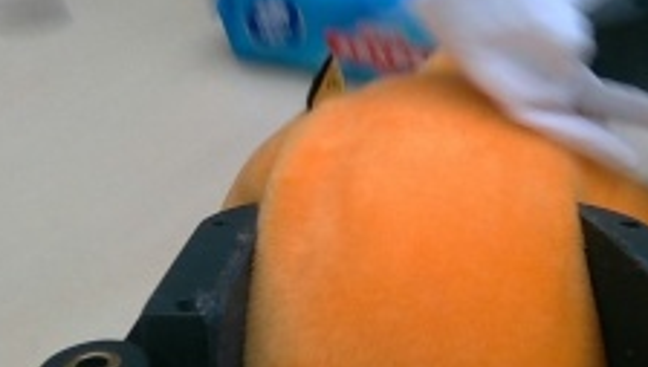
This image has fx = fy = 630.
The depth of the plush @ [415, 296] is 0.081 meters.
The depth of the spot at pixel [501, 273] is 0.083 meters.
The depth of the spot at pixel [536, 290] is 0.083 meters.
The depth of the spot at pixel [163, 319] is 0.070 meters.
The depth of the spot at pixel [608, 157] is 0.104 meters.
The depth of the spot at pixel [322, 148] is 0.102 meters.
